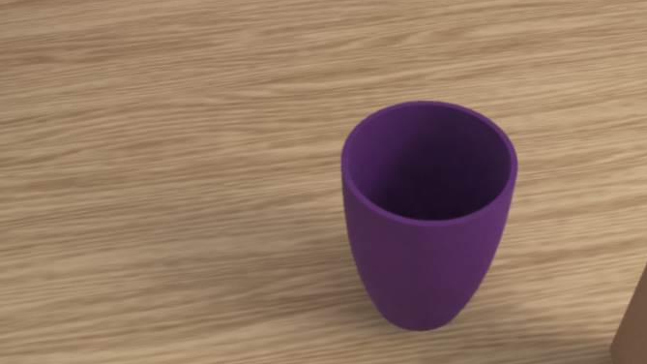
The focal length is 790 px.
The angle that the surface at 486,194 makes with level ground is 86°.
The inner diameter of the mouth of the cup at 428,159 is 56 mm.
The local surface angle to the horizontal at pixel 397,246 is 88°.
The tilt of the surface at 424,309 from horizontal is 79°.
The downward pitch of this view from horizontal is 46°.
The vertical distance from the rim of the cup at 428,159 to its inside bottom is 74 mm.
